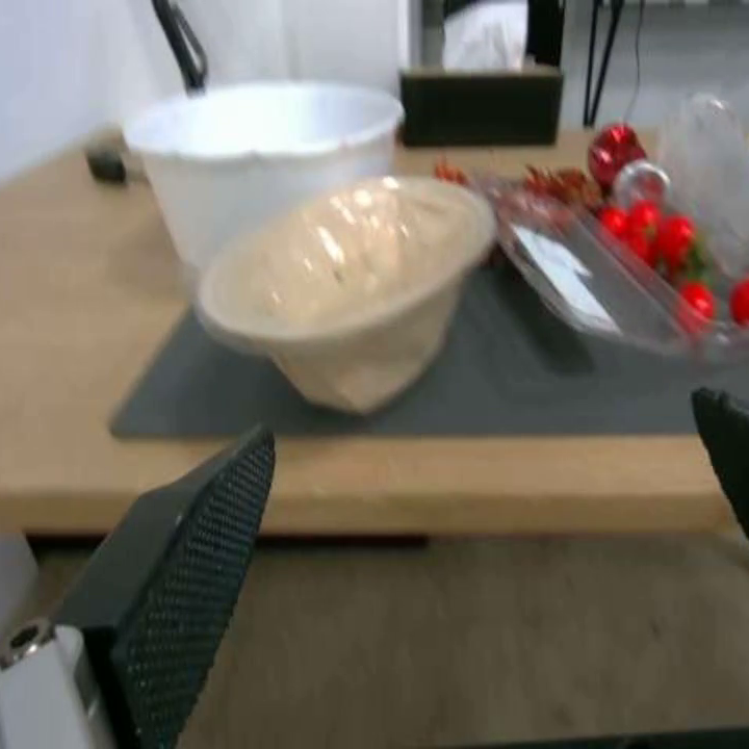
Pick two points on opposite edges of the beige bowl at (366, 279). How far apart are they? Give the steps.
Actual size ≈ 12.1 cm
Endpoints: (278, 220), (444, 332)
Apparent size = sqrt((444 - 278)^2 + (332 - 220)^2) = 200 px
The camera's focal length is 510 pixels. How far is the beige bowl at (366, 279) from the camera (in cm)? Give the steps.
Distance from the camera = focal length * actual size / apparent size = 510 * 12.1 / 200 = 30.9 cm
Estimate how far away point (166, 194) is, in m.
0.35
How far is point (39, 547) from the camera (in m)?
1.14
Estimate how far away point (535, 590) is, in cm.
107.7
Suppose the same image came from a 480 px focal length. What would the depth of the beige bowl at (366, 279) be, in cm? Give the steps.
Distance from the camera = focal length * actual size / apparent size = 480 * 12.1 / 200 = 29.0 cm
